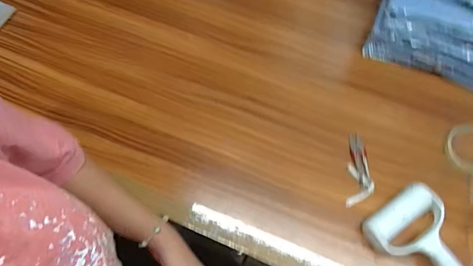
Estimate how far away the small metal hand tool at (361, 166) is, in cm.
56.5
